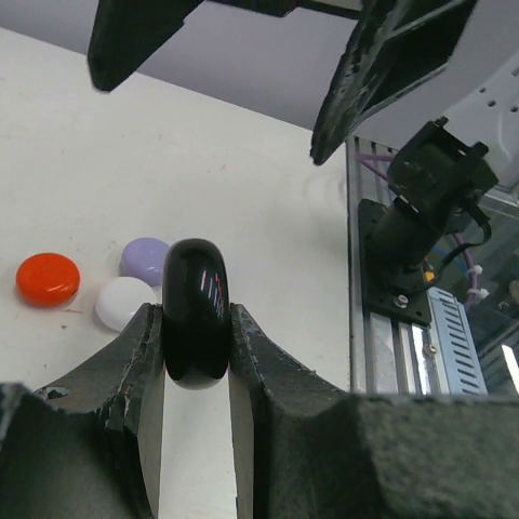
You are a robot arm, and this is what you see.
The longest measurement of the glossy black round case @ (196, 283) is around 5 cm.
The glossy black round case @ (196, 283) has a width of 2 cm.
Of the glossy black round case @ (196, 283) and the metal rail @ (393, 346), the shallower in depth is the glossy black round case.
